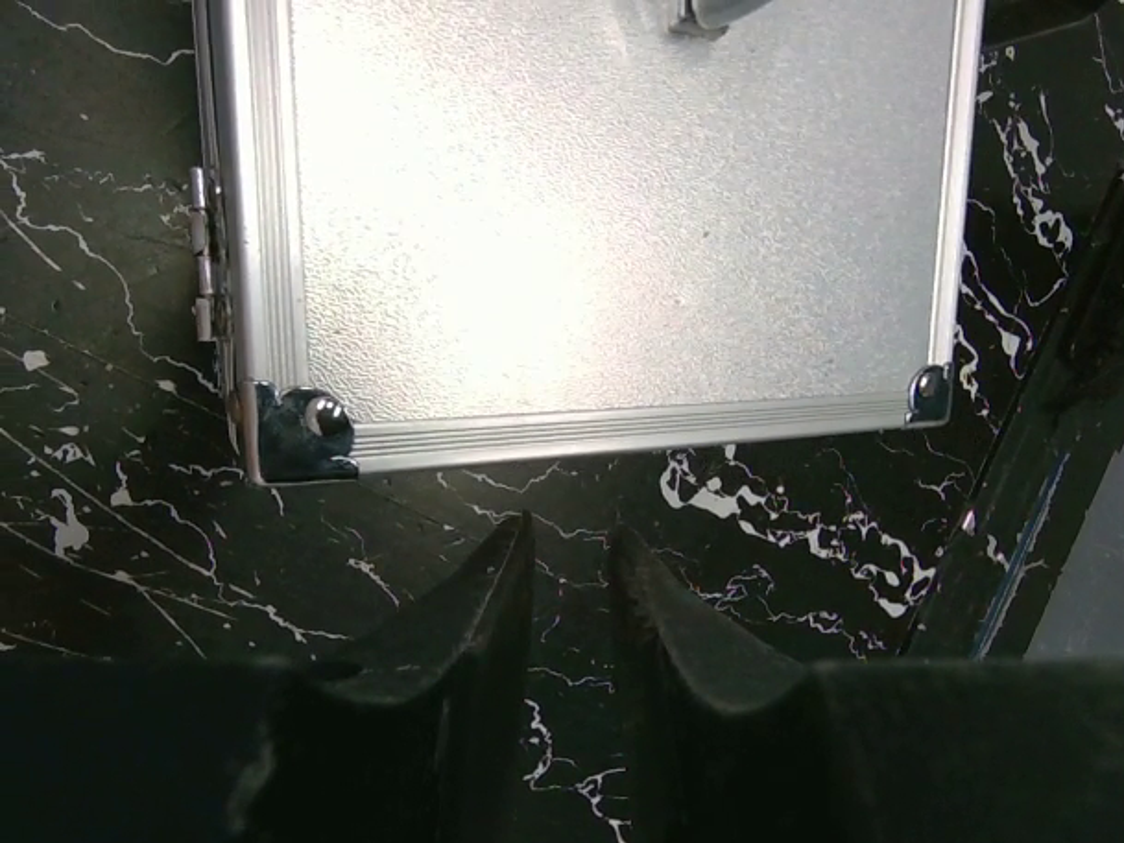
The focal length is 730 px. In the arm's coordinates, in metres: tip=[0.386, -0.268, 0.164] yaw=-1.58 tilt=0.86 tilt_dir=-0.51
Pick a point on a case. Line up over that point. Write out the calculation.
Case: at (510, 229)
Where the gripper would land: (389, 448)
Offset right in the image ≈ -0.019 m (as if seen from straight overhead; perspective puts the point's pixel right of the landing spot)
Offset up in the image ≈ 0.059 m
Image right, in the arm's axes = (cos(yaw), sin(yaw)) = (cos(-1.58), sin(-1.58)) = (-0.009, -1.000)
Image up, in the arm's axes = (-sin(yaw), cos(yaw)) = (1.000, -0.009)
Move = offset right × image right + offset up × image up = -0.019 × (-0.009, -1.000) + 0.059 × (1.000, -0.009) = (0.059, 0.018) m
Target = tip + move = (0.386, -0.268) + (0.059, 0.018) = (0.445, -0.250) m
Length of the move = √(0.059² + 0.018²) = 0.062 m
Already lined up (within 0.02 m)? 0.062 ≥ 0.02, so no
